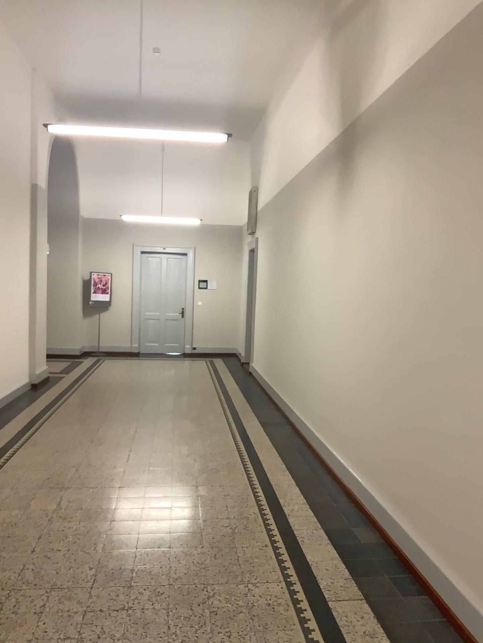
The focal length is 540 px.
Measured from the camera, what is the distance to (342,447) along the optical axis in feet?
14.8

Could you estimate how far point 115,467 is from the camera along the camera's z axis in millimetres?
4539

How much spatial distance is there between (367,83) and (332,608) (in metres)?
3.58

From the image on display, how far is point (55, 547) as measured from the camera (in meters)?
3.15

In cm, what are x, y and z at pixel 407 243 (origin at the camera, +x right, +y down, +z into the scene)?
(103, -44, 333)

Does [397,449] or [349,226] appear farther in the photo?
[349,226]

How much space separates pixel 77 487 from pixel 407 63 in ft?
12.4

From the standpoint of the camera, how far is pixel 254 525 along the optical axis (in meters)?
3.55

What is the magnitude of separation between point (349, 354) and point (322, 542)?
5.13 ft

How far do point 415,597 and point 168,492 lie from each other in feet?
6.34

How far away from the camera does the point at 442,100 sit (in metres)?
2.92

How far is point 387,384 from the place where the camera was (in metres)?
3.57

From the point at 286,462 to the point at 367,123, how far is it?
298 centimetres

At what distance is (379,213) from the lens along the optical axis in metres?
3.81

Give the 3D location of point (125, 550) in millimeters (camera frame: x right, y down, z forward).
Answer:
(-673, 1385, 3154)

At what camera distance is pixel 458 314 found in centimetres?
271

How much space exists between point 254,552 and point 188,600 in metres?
0.60

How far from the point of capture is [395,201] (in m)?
3.54

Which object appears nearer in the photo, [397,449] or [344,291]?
[397,449]

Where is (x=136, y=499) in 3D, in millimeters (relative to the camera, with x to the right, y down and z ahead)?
(-756, 1341, 3881)
